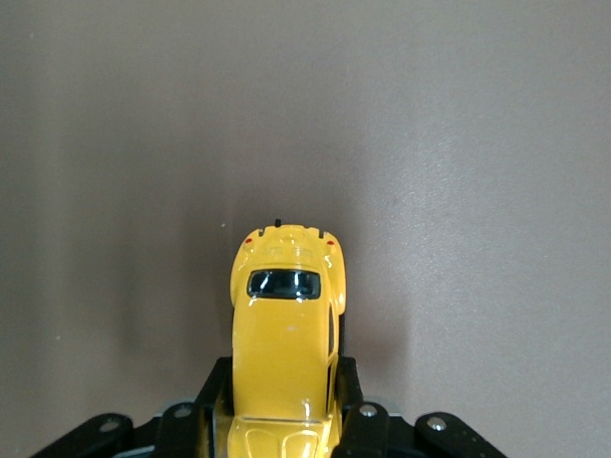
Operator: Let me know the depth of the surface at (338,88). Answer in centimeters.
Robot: From where the picture was taken, the surface at (338,88) is about 16 cm away.
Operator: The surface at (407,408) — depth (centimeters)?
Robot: Seen from the camera, the surface at (407,408) lies at a depth of 16 cm.
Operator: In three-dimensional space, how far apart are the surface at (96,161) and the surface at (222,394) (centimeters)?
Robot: The segment joining the surface at (96,161) and the surface at (222,394) has a length of 11 cm.
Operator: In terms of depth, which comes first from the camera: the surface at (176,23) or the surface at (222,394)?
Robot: Of the surface at (222,394) and the surface at (176,23), the one nearer the lens is the surface at (222,394).
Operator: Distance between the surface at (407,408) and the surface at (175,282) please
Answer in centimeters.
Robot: The estimated distance from the surface at (175,282) to the surface at (407,408) is 11 cm.
